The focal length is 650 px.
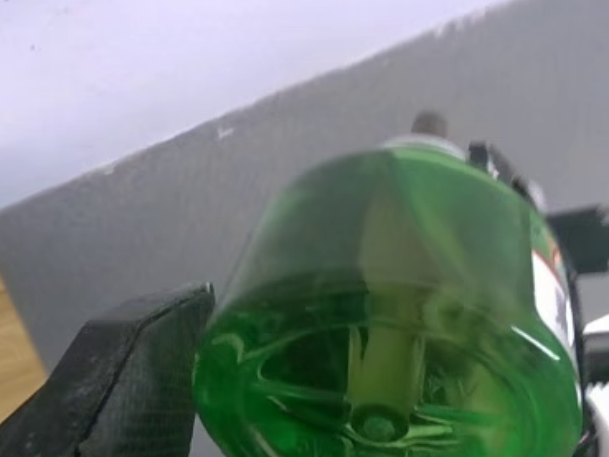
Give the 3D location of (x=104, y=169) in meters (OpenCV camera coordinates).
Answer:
(-0.198, -0.059, 0.683)

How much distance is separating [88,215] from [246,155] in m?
0.17

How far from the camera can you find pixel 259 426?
0.09 metres

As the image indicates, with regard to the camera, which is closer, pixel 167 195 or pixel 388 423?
pixel 388 423

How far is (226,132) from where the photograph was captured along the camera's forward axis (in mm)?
672

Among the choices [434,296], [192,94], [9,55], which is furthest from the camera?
[192,94]

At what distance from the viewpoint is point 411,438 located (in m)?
0.08

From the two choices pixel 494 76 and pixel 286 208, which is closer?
pixel 286 208

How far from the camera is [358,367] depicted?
0.256 feet

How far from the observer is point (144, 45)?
0.41 meters

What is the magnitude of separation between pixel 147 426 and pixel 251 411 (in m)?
0.01

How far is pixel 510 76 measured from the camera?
2.133 feet

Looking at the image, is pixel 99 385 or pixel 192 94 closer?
pixel 99 385

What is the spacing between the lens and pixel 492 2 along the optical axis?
61.8 cm

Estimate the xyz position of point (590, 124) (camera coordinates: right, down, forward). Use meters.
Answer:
(0.302, -0.111, 0.665)

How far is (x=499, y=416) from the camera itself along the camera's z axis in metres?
0.08

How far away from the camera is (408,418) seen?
8.0 centimetres

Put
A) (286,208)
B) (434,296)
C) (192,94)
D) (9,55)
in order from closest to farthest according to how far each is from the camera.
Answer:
(434,296) → (286,208) → (9,55) → (192,94)

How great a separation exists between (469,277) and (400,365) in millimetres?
13

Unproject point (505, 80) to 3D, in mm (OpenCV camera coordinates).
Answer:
(205, -152, 652)

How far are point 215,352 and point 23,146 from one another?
0.48m

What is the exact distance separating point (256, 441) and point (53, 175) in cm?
60.1

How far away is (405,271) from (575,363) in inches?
1.01
